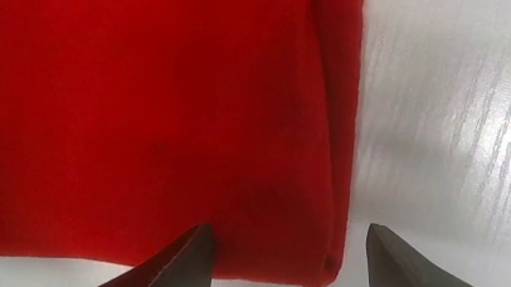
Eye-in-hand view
fingertip-to-red cloth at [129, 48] lateral offset ... Left 5.3 cm.
fingertip advance needed to reach the red cloth ... 5.5 cm.
